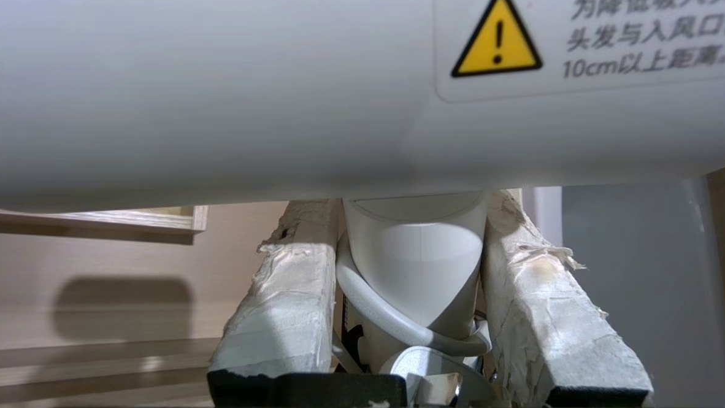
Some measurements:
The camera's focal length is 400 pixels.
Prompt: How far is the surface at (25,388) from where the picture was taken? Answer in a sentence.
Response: The estimated depth of the surface at (25,388) from the camera is 475 millimetres.

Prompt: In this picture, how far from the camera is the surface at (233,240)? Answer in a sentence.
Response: Judging by eye, the surface at (233,240) is 665 millimetres from the camera.

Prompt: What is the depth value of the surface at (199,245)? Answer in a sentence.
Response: The estimated depth of the surface at (199,245) from the camera is 632 millimetres.

